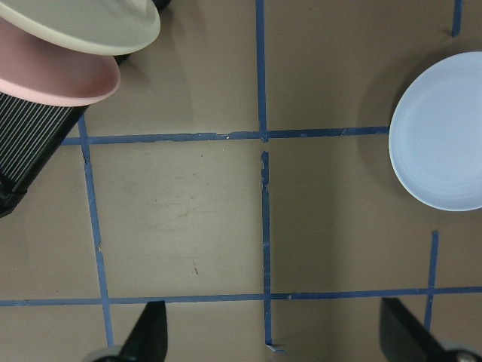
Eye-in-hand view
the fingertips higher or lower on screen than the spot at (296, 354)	higher
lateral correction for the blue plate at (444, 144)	right by 254mm
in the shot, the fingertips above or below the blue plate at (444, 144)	below
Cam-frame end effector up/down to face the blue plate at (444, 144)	up
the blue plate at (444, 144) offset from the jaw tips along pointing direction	317mm
